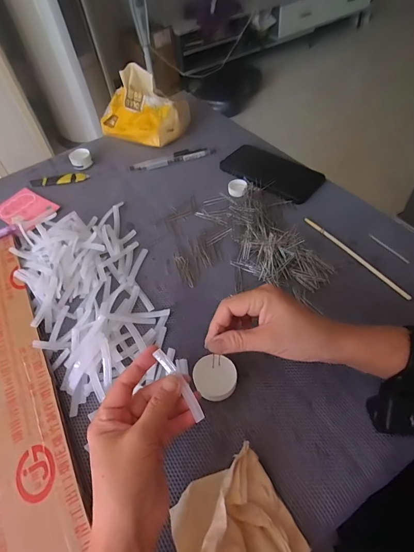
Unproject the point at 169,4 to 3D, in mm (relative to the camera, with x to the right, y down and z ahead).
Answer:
(-235, -1682, 2044)

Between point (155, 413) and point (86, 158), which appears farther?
point (86, 158)

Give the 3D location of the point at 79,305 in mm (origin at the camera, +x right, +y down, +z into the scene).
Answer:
(-158, 37, 409)

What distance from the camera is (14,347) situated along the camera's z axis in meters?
0.375

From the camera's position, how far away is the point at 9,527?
0.273 meters

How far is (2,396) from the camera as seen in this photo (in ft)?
1.123

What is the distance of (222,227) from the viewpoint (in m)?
0.475

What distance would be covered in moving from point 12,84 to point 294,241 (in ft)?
5.588

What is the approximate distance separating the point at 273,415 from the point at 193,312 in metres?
0.144

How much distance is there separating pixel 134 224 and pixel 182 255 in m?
0.102

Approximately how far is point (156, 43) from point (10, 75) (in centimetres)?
104.6

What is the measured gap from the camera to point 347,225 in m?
0.460

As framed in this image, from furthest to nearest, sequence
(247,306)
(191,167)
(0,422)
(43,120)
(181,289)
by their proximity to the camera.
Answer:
(43,120), (191,167), (181,289), (0,422), (247,306)

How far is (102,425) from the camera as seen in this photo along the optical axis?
0.823 feet

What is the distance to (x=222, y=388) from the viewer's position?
13.03 inches

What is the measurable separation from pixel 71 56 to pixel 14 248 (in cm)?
165.8

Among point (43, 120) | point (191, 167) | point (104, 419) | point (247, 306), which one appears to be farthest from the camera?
point (43, 120)

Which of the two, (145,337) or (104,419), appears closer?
(104,419)

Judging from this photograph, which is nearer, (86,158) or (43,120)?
(86,158)

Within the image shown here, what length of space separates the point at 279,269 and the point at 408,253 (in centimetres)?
17.1

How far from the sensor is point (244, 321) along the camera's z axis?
0.341 m

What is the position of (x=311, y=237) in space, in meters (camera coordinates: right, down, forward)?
(0.145, -0.054, 0.459)

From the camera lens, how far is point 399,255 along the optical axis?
42.9 centimetres
